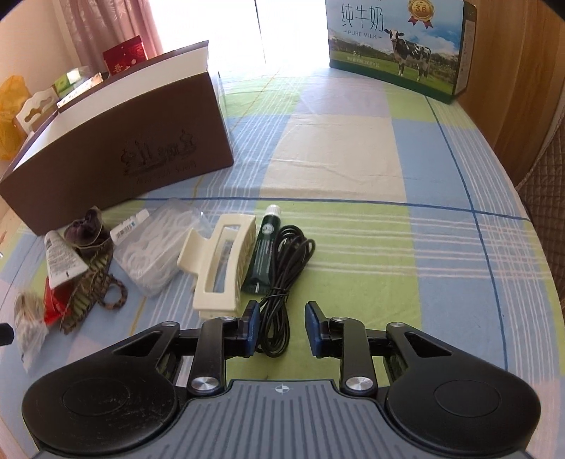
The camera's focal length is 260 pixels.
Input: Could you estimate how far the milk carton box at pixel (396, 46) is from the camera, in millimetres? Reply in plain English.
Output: In camera coordinates, the milk carton box at pixel (396, 46) has a depth of 339mm.
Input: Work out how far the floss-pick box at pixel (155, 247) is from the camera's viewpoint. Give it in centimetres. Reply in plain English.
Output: From where the picture was taken, the floss-pick box at pixel (155, 247) is about 20.8cm away.
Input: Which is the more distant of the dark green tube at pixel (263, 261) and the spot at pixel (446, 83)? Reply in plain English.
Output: Between the dark green tube at pixel (263, 261) and the spot at pixel (446, 83), the greater distance from the camera belongs to the spot at pixel (446, 83).
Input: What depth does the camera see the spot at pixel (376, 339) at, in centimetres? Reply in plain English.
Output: The spot at pixel (376, 339) has a depth from the camera of 8.5cm.
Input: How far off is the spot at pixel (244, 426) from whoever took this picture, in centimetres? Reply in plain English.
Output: The range from the camera to the spot at pixel (244, 426) is 4.4cm.
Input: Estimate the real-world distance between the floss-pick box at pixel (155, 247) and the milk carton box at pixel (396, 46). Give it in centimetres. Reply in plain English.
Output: Going straight from the floss-pick box at pixel (155, 247) to the milk carton box at pixel (396, 46) covers 49.2cm.
